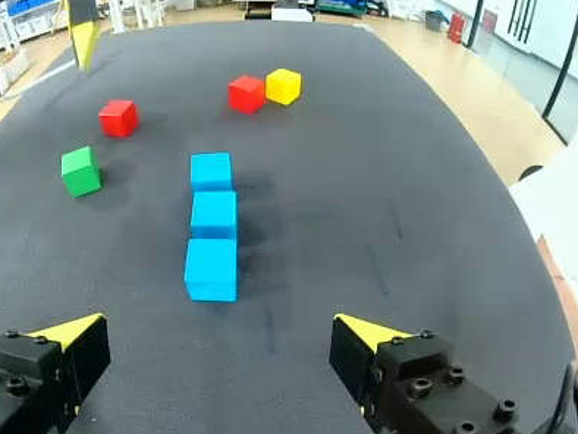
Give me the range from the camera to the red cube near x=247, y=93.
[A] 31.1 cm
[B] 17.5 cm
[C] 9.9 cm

[A] 31.1 cm

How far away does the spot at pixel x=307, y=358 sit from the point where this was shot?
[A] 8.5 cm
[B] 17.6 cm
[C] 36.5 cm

[B] 17.6 cm

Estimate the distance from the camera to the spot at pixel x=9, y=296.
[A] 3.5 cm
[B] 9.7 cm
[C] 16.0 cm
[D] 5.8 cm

[C] 16.0 cm

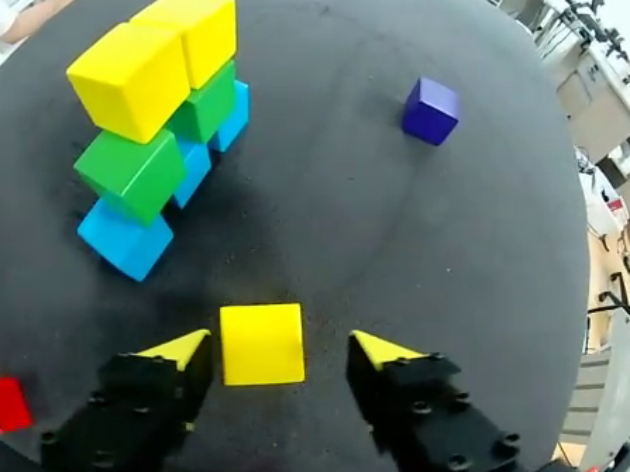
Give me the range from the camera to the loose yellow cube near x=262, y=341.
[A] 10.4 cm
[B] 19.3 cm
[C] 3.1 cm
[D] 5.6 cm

[A] 10.4 cm

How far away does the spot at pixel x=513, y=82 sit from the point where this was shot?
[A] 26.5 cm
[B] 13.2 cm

[A] 26.5 cm

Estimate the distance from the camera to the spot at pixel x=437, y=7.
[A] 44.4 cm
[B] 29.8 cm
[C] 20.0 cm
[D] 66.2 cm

[B] 29.8 cm

